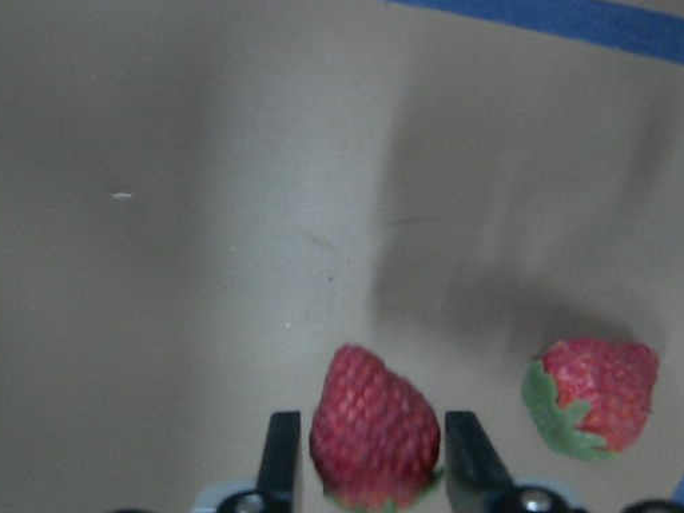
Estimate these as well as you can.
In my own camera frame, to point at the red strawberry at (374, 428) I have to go up.
